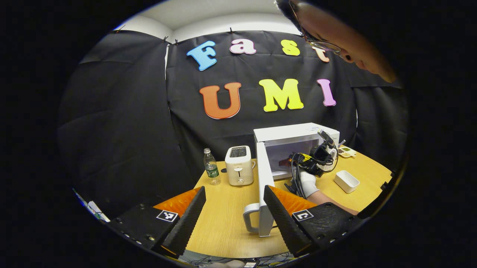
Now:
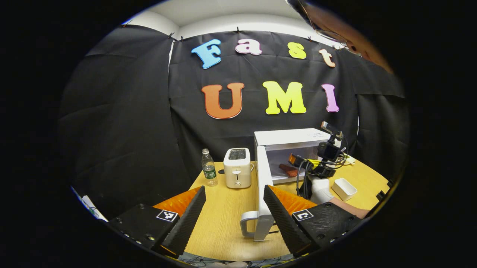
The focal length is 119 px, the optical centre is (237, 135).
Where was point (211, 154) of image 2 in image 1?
[213, 153]
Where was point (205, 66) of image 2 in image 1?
[201, 68]
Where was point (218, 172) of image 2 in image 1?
[220, 170]
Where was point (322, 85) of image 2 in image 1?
[318, 80]
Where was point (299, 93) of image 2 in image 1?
[295, 89]
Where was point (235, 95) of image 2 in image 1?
[233, 94]
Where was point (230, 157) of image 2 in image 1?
[231, 155]
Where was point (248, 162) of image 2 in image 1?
[248, 159]
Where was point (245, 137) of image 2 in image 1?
[245, 135]
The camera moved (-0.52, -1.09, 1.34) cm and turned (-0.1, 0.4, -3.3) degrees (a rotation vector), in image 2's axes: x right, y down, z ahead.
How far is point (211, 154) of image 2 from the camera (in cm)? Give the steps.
In image 1: (213, 153)
Lens distortion: small
Without the rotation = (213, 153) rotated by (0.1, -0.4, 3.3) degrees = (211, 151)
Parallax in y = 151 - 154 = -3 px, too small to triangulate
Estimated depth: about 86.2 cm
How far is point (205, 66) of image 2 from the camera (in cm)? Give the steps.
In image 1: (201, 68)
Lens distortion: too large to triangulate
Estimated depth: about 74.4 cm
